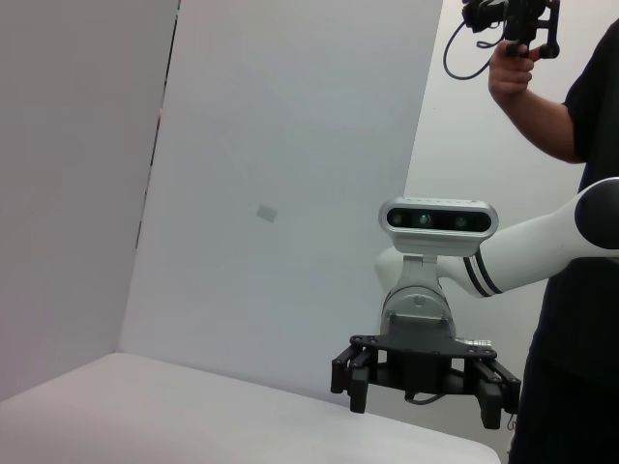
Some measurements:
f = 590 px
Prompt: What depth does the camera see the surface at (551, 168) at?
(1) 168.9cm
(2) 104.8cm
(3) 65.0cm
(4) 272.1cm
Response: 1

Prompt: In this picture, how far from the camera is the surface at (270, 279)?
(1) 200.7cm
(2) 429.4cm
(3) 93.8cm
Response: 3

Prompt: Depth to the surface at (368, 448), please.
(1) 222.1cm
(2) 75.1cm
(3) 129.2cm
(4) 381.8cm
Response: 2

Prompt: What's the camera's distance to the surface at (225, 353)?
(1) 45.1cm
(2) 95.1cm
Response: 2

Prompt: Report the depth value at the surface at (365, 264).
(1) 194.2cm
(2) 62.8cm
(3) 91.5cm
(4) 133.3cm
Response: 3

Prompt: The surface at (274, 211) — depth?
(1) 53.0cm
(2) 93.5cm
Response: 2

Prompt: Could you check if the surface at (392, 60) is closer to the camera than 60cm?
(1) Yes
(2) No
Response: 2

